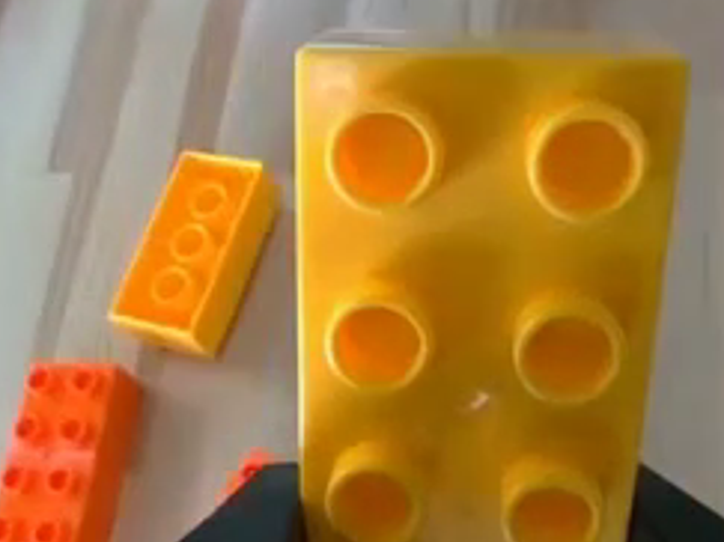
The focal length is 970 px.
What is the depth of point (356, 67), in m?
0.08
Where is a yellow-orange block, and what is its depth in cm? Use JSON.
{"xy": [487, 156], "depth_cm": 8.0}
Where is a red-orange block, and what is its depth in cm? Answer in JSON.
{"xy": [49, 528], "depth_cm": 28.6}
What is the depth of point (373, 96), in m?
0.08
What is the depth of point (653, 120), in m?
0.08
